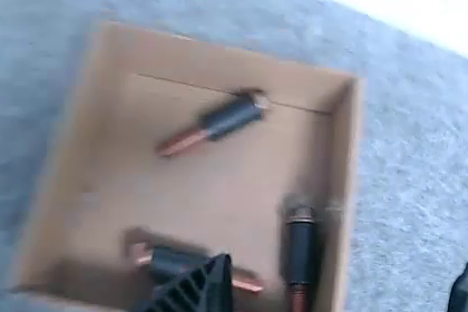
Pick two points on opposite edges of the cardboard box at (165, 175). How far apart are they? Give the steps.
Physical size ~ 15.1 cm
Edge pixels: (50, 154), (353, 209)
Apparent size = sqrt((353 - 50)**2 + (209 - 154)**2) = 308 px
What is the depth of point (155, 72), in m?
0.312
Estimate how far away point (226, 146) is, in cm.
30.8
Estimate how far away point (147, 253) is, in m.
0.266
